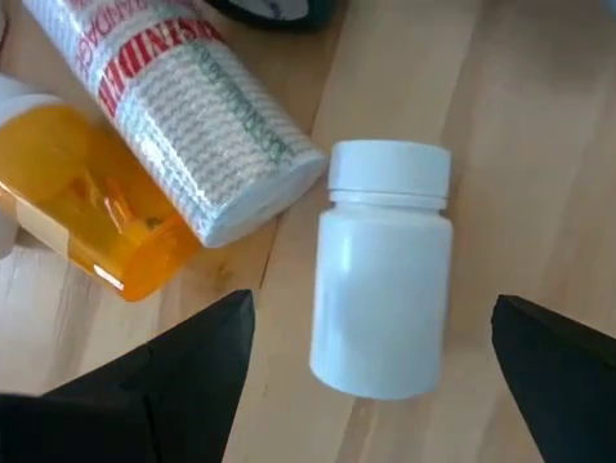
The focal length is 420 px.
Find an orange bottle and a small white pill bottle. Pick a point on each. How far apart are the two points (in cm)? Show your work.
Orange bottle: at (49, 167), depth ≈ 13.3 cm
Small white pill bottle: at (384, 244), depth ≈ 11.4 cm
Gap in the image plane ≈ 10.8 cm
Depth gap = 13.3 - 11.4 = 1.9 cm
Total distance = √(gap in the image plane² + depth gap²) = √(10.8² + 1.9²) = 11.0 cm
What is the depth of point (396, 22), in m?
0.142
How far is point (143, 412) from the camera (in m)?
0.056
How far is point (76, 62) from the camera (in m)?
0.123
